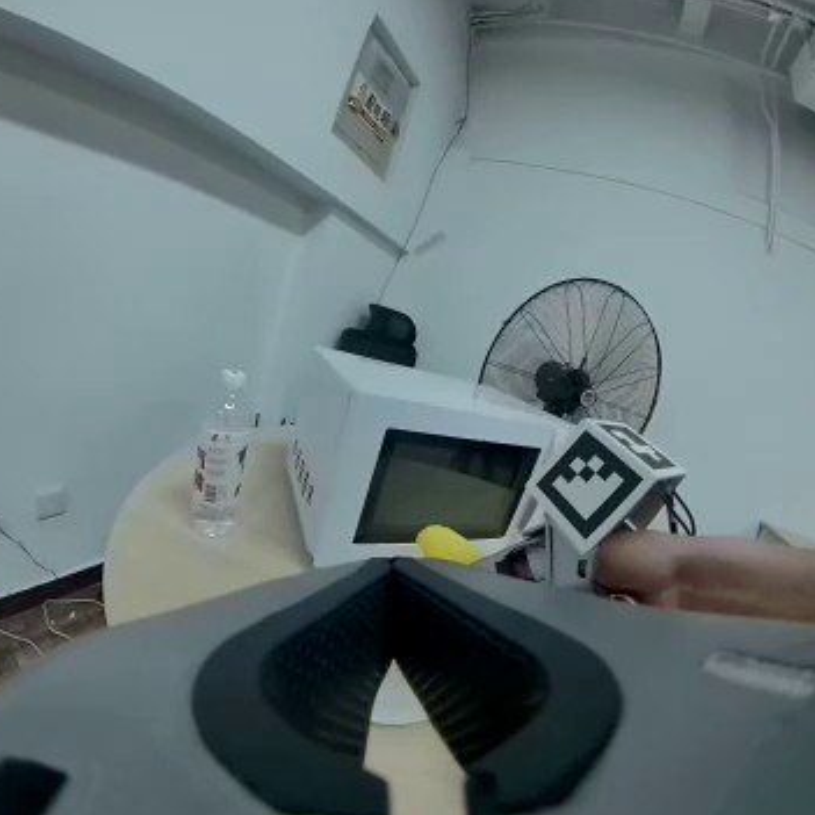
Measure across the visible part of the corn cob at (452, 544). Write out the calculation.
Physical size: about 6.2 cm
Opposite edges: (416, 538), (480, 550)
Apparent size = sqrt((480 - 416)^2 + (550 - 538)^2) = 65 px
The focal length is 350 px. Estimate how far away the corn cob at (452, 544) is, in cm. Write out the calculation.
Depth = focal length * physical size / apparent size = 350 * 6.2 / 65 = 33.4 cm
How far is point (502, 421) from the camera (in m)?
0.46
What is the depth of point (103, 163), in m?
0.63
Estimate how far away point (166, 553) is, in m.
0.37
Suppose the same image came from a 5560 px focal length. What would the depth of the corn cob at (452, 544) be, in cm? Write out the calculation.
Depth = focal length * physical size / apparent size = 5560 * 6.2 / 65 = 530.3 cm
